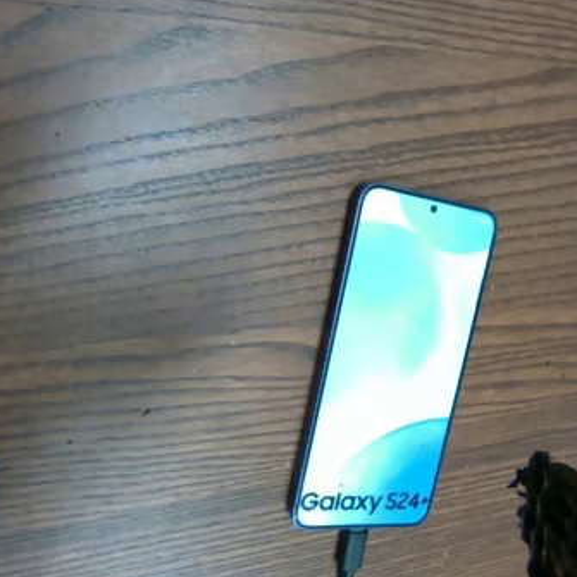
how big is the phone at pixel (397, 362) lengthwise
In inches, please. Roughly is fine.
About 6 inches, I think.

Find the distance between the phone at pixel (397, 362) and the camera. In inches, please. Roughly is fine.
The depth is 10 inches.

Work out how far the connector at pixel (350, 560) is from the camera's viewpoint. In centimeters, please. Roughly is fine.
I'd say 27 centimeters.

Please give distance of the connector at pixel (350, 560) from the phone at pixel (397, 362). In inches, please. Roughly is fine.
I get 4 inches.

